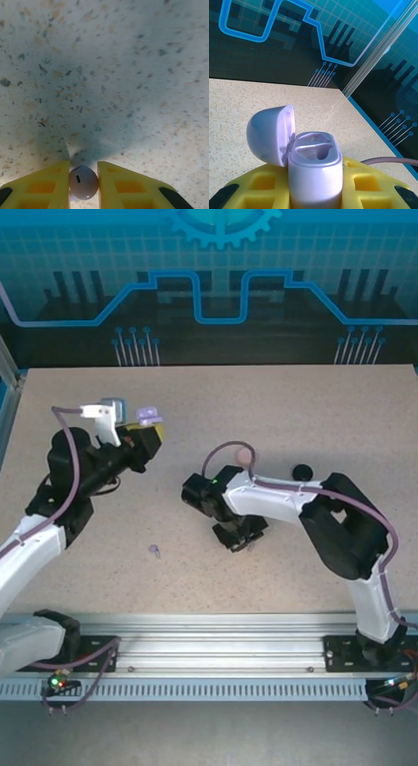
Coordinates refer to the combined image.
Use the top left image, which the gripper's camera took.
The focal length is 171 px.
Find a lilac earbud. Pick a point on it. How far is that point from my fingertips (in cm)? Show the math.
Where the fingertips would meet: pixel (84, 169), depth ≈ 9.3 cm
Lilac earbud: pixel (83, 183), depth ≈ 8.3 cm
Ahead = object depth − fingertip depth = 8.3 − 9.3 = -1.0 cm
Right of the fingertips ≈ 0.0 cm
Down from the fingertips ≈ 0.3 cm
Straight-line distance = √(ahead² + right² + down²) = √((-1.0)² + 0.0² + 0.3²) = 1.0 cm
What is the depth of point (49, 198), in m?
0.058
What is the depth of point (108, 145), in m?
0.097
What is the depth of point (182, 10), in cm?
7.3
